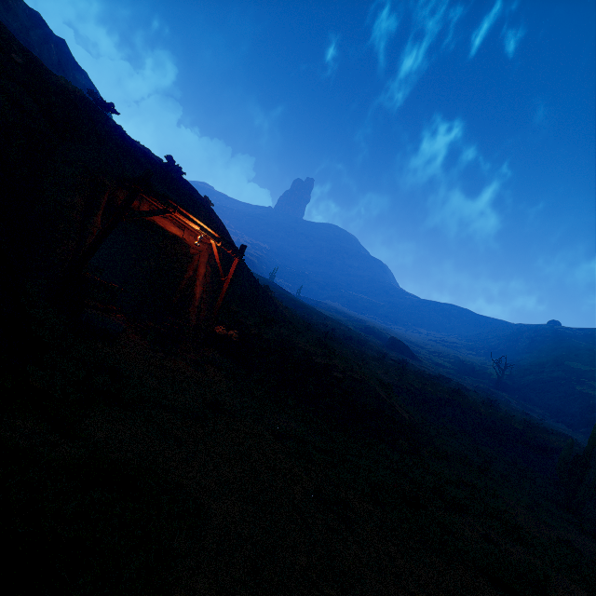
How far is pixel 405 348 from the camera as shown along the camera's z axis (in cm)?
5462

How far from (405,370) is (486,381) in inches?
1513

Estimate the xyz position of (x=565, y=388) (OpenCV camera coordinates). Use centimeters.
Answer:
(4217, 1430, 4694)

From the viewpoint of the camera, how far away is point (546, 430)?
931 inches

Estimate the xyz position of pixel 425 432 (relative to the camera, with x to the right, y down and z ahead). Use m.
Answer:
(5.57, 5.89, 13.05)

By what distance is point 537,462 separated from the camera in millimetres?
18734

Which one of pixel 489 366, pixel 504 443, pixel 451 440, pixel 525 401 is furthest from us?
pixel 489 366

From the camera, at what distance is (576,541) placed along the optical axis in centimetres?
880

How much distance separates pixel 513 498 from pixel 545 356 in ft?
227

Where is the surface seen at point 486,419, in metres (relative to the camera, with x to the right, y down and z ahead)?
(13.55, 8.73, 21.41)

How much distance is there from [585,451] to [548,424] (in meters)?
29.5

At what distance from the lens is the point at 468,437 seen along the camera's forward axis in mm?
19094

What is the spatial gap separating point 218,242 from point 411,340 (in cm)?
7215

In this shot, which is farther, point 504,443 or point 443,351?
point 443,351

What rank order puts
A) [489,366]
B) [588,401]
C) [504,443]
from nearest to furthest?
1. [504,443]
2. [588,401]
3. [489,366]

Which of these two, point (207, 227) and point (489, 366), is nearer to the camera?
point (207, 227)

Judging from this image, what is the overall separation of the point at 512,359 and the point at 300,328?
71.1 m

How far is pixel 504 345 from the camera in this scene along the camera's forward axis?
257 ft

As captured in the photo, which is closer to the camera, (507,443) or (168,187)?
(168,187)

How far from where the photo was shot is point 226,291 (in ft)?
42.2

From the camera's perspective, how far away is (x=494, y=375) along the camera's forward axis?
57688 millimetres

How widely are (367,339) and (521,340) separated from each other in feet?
178

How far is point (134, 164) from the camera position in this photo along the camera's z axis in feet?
43.5
